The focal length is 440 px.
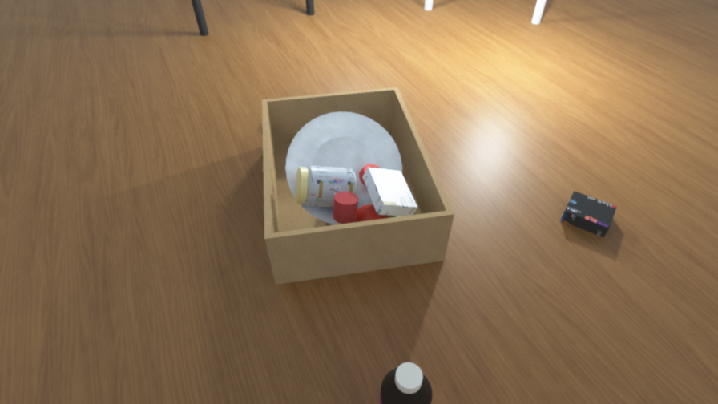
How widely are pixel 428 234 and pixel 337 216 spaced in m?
0.153

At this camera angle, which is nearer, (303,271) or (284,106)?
(303,271)

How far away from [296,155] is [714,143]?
97.1 cm

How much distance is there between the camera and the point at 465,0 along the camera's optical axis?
1658 mm

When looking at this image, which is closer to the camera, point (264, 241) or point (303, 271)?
point (303, 271)

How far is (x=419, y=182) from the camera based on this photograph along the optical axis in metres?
0.848

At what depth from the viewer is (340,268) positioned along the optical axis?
746 millimetres

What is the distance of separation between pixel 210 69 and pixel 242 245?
2.329 feet

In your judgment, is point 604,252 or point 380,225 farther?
point 604,252

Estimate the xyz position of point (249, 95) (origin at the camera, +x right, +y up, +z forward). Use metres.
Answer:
(-0.297, 0.288, 1.181)

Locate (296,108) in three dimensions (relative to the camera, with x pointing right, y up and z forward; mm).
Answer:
(-139, 206, 960)

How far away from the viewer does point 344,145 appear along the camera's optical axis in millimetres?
862

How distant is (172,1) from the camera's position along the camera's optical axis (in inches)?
65.86

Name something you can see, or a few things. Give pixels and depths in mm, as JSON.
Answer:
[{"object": "box", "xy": [589, 214], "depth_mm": 821}, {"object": "jar", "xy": [323, 184], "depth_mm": 761}, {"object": "cylinder", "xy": [345, 207], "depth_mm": 712}]

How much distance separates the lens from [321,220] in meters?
0.847

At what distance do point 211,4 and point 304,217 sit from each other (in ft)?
3.932

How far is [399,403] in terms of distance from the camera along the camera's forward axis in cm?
49.2

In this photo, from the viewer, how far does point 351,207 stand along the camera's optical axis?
2.344 feet
